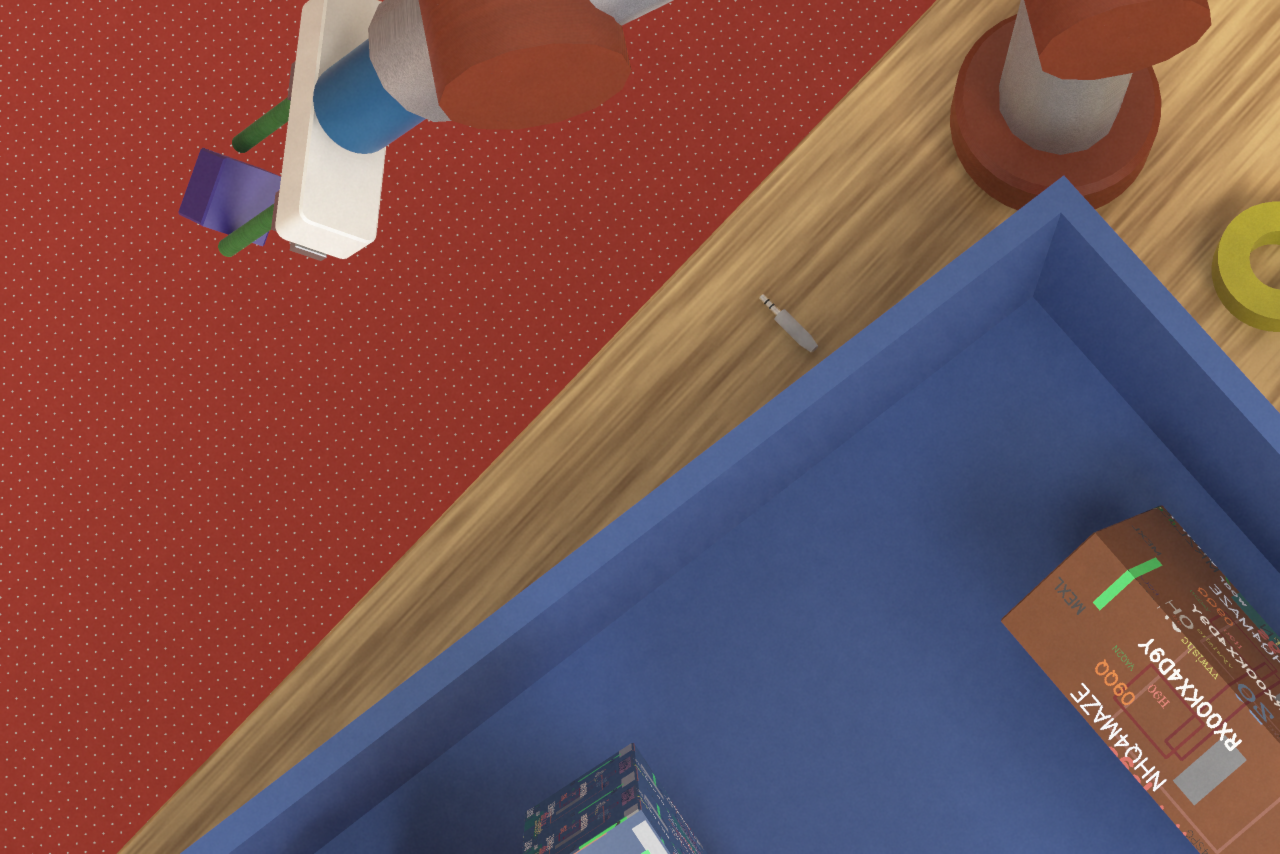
Depth check: which is nearer the camera, the spot at (817, 89) or the plug at (791, 325)? Answer: The plug at (791, 325).
From the spot at (817, 89), how far is the cube at (227, 193)? A rough figure will do. Answer: 1.2 meters.
Is it more than 0.6 meters from the camera to the cube at (227, 193)? Write 1 for yes and 0 for no. Answer: 1
From the camera, how far is the spot at (107, 688)? A rough figure will do. Answer: 2.4 meters.
Of the spot at (115, 122) and the spot at (984, 69), is the latter farther from the camera? Write 1 for yes and 0 for no. Answer: 0
How far off is the spot at (371, 751) from the plug at (791, 325)? A rough figure will do. Answer: 0.3 meters.
What is the distance between the camera and the spot at (1107, 720)? A rough figure will do. Answer: 1.4 meters.
In terms of distance to the camera, which is greater: the spot at (371, 751) or the spot at (661, 156)? Answer: The spot at (661, 156).
